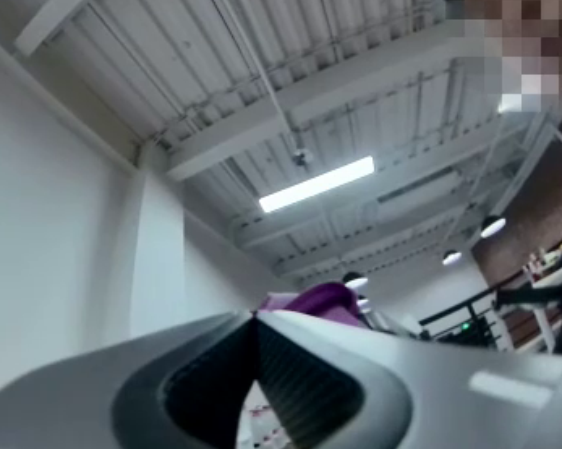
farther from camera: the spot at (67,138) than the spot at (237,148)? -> No.
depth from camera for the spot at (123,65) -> 1.40 meters.
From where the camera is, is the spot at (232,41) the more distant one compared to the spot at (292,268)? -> No.
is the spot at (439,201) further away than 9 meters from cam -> No.
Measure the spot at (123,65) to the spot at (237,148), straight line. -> 1.19 meters.
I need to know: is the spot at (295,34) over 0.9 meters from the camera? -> Yes.
